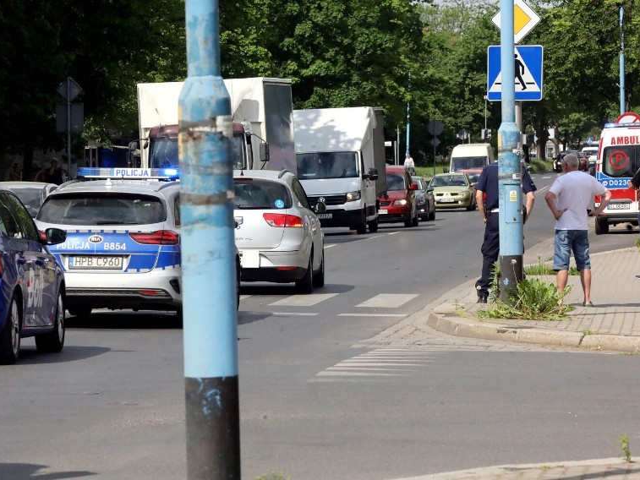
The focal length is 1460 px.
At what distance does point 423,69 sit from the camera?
7470 centimetres

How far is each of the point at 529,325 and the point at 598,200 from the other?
74.0 feet

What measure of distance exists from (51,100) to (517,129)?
21931 millimetres

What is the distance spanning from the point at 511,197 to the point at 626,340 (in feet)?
9.13

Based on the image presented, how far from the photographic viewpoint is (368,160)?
1559 inches

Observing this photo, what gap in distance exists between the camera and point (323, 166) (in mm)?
38782

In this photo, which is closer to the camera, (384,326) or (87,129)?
(384,326)

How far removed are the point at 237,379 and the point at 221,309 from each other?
273 mm

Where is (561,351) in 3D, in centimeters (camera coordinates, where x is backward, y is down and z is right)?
(-1302, 99, 216)

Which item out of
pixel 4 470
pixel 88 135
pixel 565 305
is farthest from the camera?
pixel 88 135

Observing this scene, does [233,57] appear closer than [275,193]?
No

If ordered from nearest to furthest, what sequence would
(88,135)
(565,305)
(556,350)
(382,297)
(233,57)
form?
1. (556,350)
2. (565,305)
3. (382,297)
4. (233,57)
5. (88,135)

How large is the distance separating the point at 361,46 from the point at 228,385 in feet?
193

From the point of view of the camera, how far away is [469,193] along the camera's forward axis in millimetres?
57175

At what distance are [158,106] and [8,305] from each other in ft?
60.9

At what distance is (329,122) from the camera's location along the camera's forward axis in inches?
1549

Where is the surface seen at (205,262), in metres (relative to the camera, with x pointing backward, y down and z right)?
(-5.05, 0.08, -0.40)

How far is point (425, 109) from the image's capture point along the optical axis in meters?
77.8

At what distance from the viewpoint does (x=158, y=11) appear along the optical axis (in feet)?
150

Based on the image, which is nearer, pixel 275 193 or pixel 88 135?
pixel 275 193

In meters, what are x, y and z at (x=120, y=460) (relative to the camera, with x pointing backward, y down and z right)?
(-7.61, 1.15, -1.04)

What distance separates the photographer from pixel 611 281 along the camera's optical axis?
20.3 m

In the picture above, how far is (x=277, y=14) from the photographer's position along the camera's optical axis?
6312cm
